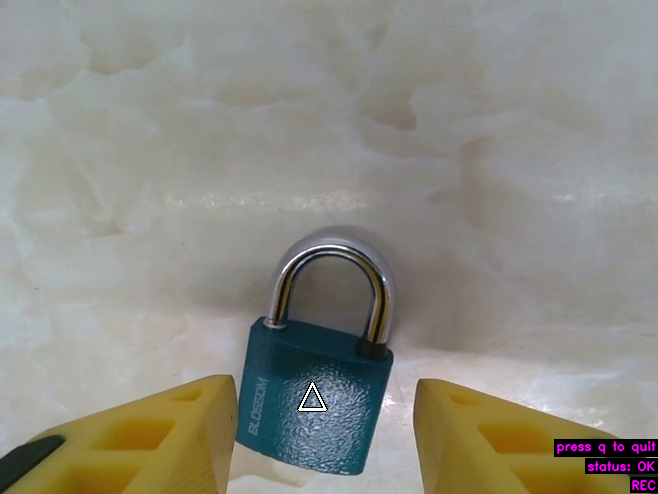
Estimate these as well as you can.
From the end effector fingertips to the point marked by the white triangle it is 0.4 in.
